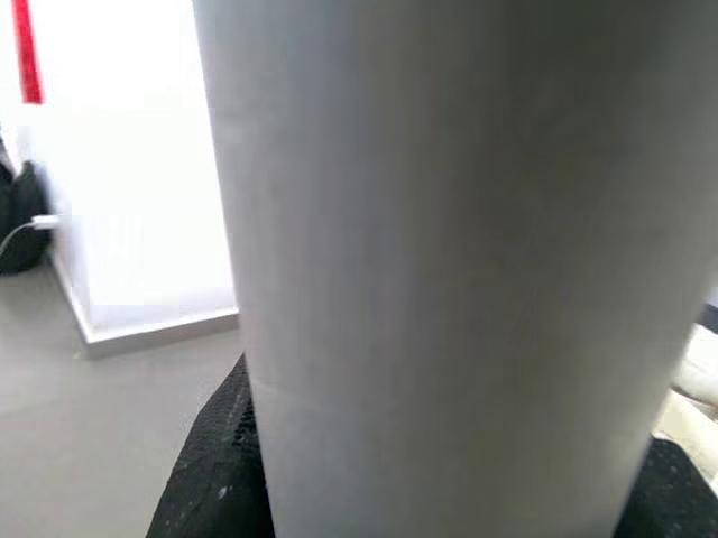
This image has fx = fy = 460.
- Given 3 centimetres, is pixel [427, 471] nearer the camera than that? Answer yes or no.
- No
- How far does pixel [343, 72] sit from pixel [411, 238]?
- 1.7 centimetres
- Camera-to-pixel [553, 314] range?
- 4.9 centimetres
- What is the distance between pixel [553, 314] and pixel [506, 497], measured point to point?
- 2.8 centimetres
